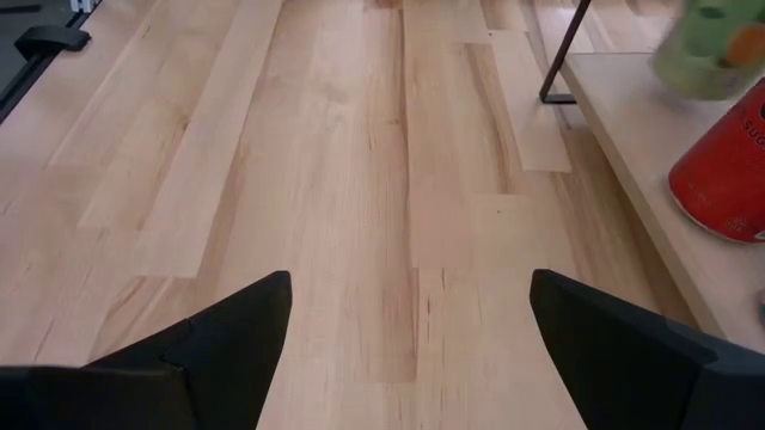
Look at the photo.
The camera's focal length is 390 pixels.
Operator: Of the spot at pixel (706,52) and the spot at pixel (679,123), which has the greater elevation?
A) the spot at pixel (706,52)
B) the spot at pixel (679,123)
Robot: A
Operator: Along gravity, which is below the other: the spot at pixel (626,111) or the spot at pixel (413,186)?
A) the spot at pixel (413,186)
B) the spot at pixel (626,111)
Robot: A
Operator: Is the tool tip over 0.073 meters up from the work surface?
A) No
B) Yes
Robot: B
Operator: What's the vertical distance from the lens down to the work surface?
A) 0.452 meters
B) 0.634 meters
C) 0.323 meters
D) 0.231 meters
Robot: D
